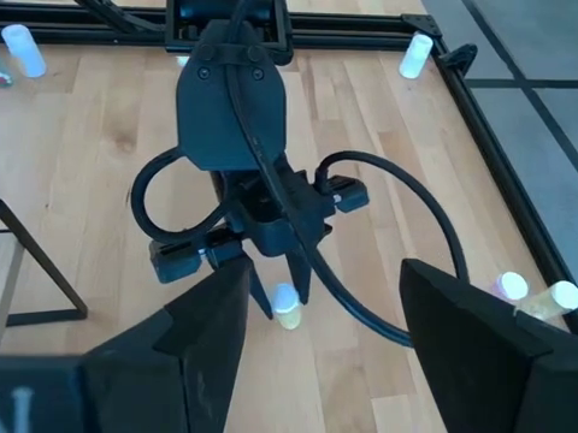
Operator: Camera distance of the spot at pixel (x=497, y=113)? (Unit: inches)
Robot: 77.3 inches
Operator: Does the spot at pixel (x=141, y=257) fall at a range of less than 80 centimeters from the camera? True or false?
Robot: true
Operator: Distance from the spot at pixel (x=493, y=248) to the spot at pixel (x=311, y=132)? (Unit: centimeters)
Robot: 27.9 centimeters
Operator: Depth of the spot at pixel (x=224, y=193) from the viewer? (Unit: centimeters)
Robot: 28.4 centimeters
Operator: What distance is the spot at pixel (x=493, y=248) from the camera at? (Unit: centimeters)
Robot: 47.6 centimeters
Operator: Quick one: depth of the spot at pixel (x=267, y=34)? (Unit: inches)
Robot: 10.4 inches
